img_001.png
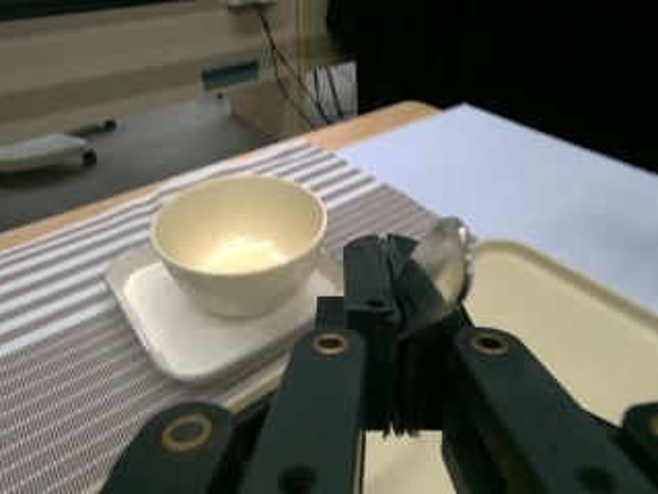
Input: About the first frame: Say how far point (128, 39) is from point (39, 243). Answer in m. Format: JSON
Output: {"result_m": 1.11}
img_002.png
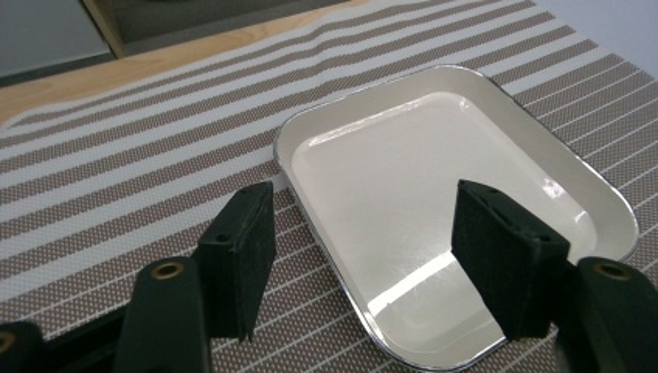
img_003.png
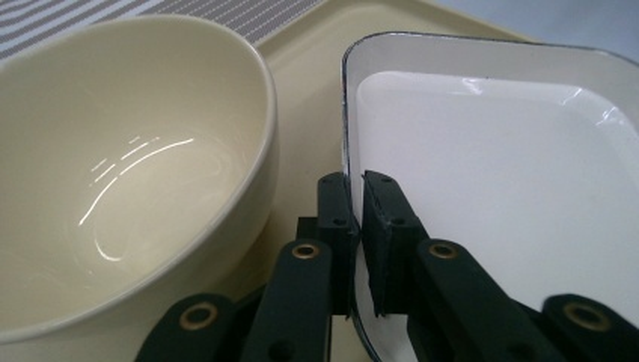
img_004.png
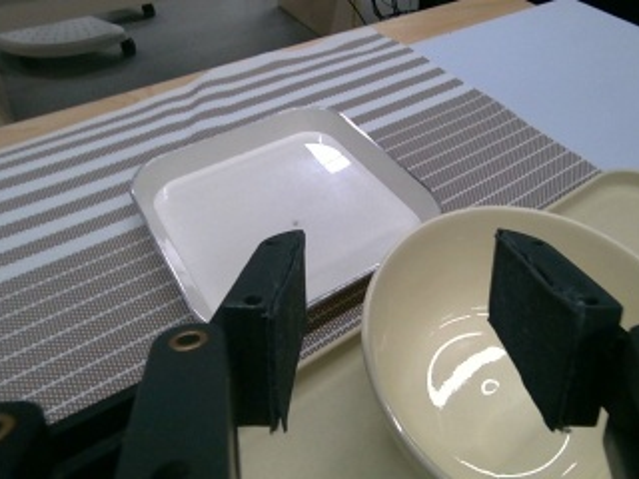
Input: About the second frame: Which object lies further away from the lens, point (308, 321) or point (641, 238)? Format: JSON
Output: {"result": "point (641, 238)"}
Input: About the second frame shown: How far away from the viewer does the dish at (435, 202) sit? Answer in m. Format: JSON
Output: {"result_m": 0.19}
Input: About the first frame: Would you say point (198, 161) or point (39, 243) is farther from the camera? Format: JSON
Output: {"result": "point (198, 161)"}
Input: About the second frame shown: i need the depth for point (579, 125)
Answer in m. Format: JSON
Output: {"result_m": 0.22}
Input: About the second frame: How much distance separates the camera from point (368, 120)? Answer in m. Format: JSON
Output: {"result_m": 0.22}
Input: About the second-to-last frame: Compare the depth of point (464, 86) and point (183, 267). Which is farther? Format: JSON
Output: {"result": "point (464, 86)"}
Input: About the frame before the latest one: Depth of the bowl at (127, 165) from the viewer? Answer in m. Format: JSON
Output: {"result_m": 0.17}
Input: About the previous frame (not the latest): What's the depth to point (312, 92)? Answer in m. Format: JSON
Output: {"result_m": 0.20}
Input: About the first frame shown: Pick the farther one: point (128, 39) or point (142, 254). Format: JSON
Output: {"result": "point (128, 39)"}
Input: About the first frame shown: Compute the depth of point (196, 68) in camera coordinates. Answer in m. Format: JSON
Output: {"result_m": 1.45}
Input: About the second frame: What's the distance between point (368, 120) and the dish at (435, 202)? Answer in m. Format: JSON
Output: {"result_m": 0.07}
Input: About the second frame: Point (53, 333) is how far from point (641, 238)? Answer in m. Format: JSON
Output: {"result_m": 0.29}
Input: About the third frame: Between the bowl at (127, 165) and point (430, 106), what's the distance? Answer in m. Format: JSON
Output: {"result_m": 0.16}
